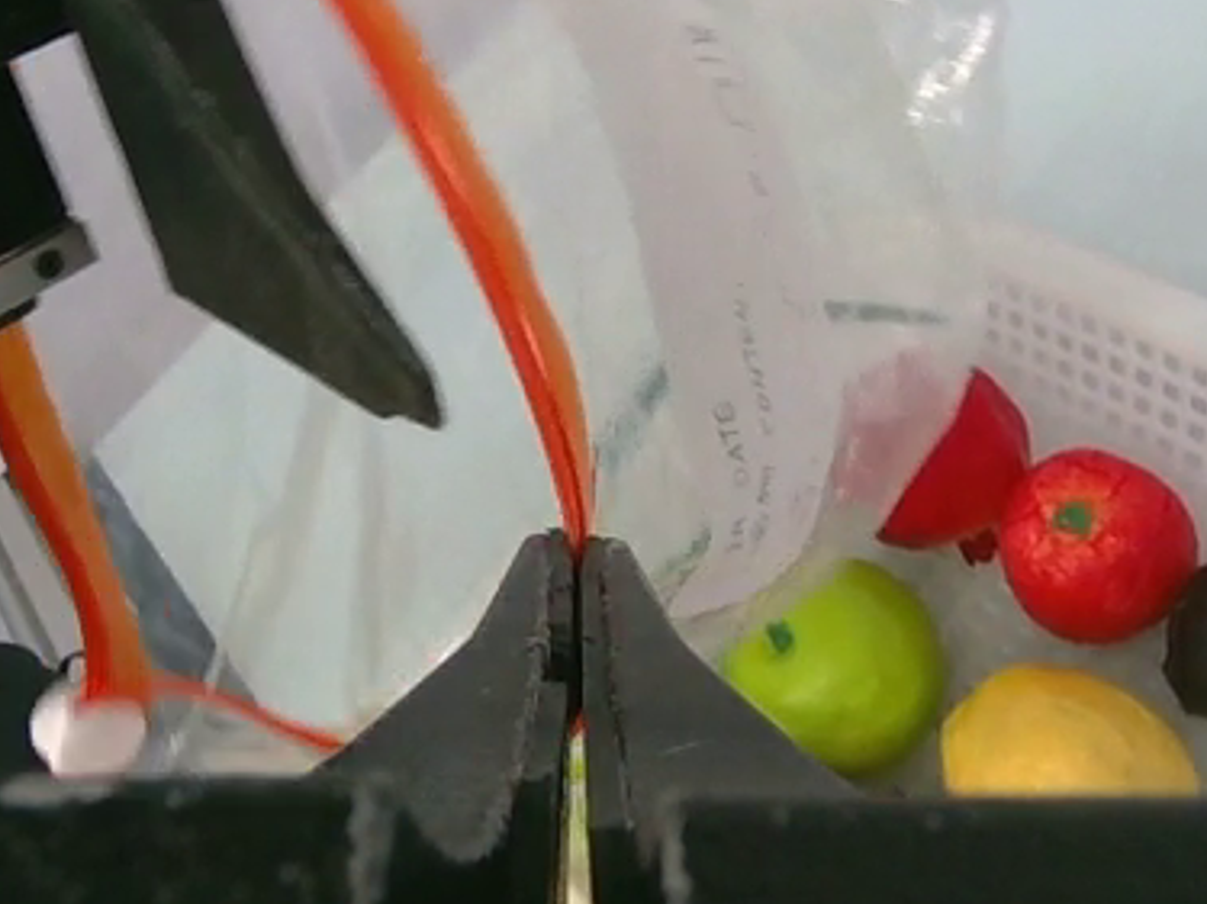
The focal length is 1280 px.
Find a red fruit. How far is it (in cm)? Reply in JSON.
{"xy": [1095, 532], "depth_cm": 41.9}
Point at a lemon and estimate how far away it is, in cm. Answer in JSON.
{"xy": [1044, 731], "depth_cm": 38.7}
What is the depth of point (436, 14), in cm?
85.9
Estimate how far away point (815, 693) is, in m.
0.43
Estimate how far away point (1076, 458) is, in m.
0.44
